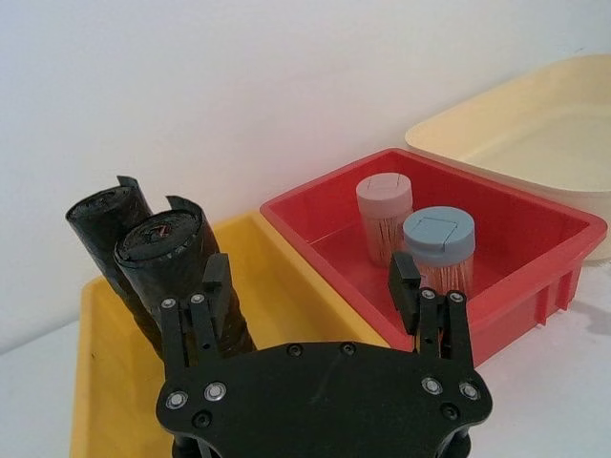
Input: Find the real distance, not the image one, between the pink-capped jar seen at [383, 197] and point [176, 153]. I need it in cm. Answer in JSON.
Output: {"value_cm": 22.8}
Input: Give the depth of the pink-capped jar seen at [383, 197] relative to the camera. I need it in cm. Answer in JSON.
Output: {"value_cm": 32.2}
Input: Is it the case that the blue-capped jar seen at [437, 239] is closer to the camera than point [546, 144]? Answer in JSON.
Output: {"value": true}
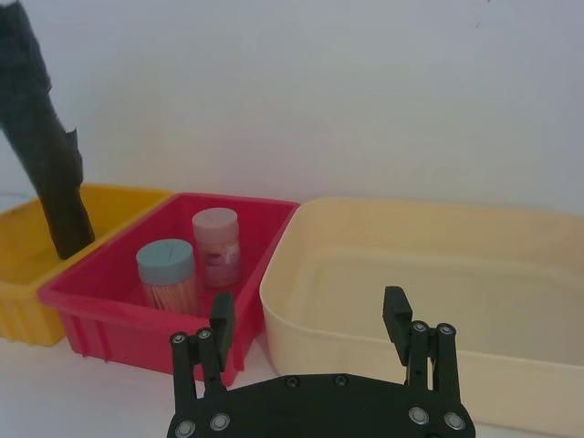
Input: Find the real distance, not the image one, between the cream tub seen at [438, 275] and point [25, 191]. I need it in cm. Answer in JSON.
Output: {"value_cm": 71.3}
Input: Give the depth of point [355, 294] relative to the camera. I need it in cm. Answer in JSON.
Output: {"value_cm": 39.7}
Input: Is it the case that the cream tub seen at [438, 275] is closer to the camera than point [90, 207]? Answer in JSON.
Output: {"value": true}
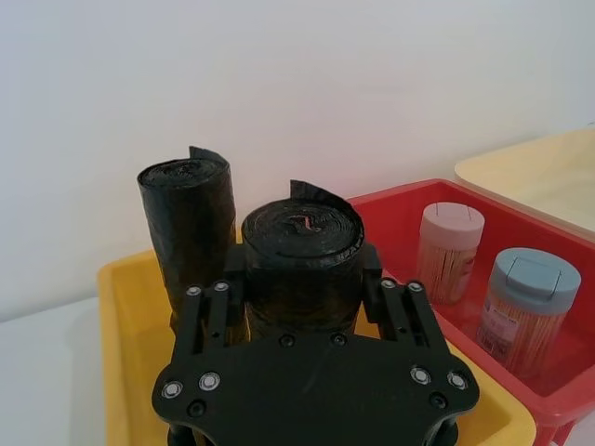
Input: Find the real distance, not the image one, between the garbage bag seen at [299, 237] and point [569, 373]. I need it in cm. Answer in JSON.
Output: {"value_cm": 25.1}
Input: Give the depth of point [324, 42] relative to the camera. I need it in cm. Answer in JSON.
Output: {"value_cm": 37.2}
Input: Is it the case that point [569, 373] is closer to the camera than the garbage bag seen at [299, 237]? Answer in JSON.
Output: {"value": false}
